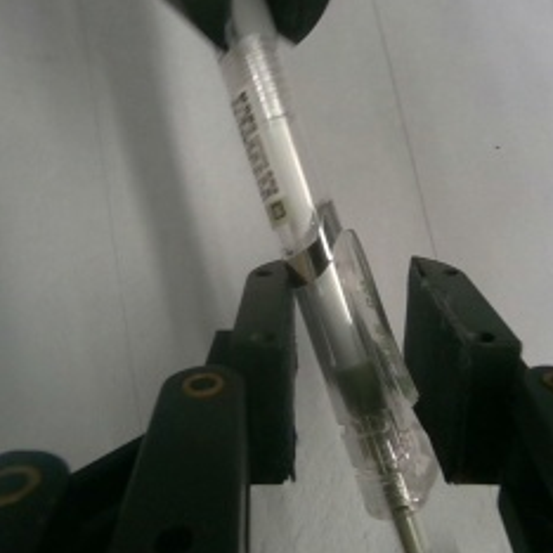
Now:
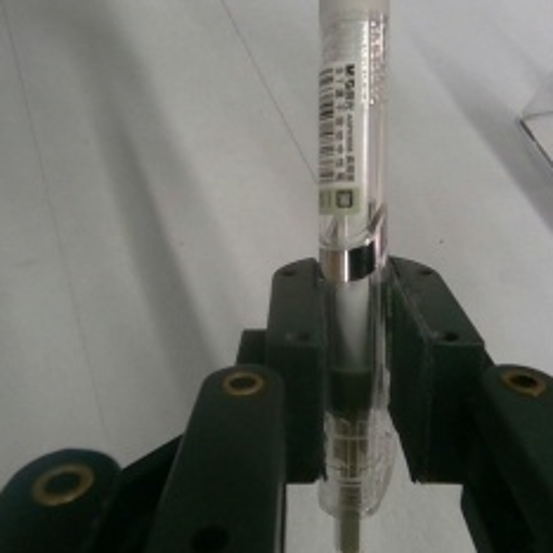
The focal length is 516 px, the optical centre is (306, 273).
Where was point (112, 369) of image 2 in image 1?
[131, 208]
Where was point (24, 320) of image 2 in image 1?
[38, 130]
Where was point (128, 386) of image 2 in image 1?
[147, 230]
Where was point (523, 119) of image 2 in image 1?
out of view
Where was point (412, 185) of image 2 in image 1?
[482, 76]
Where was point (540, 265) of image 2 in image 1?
out of view
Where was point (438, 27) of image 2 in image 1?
out of view
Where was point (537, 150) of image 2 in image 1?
out of view
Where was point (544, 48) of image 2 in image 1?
out of view
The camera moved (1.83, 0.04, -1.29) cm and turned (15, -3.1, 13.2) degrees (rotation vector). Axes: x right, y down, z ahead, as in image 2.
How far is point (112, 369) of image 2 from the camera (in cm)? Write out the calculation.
Same point in image 1: (131, 208)
Lens distortion: small
Without the rotation = (131, 208) rotated by (-15, 3.1, -13.2) degrees = (165, 381)
Parallax in x = 165 - 112 = 53 px
Pixels from centre = 165 - 306 = -141 px
Depth = (focal length × move right - pixels from centre × move ahead) / parallax = (516 × 1.83 - (-141) × (-1.29)) / 53 = (944.28 - 181.89) / 53 = 762.39 / 53 = 14.4 cm
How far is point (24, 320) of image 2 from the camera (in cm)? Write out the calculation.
Same point in image 1: (38, 130)
Lens distortion: small
Without the rotation = (38, 130) rotated by (-15, 3.1, -13.2) degrees = (69, 327)
Parallax in x = 69 - 24 = 45 px
Pixels from centre = 69 - 306 = -237 px
Depth = (focal length × move right - pixels from centre × move ahead) / parallax = (516 × 1.83 - (-237) × (-1.29)) / 45 = (944.28 - 305.73) / 45 = 638.55 / 45 = 14.2 cm
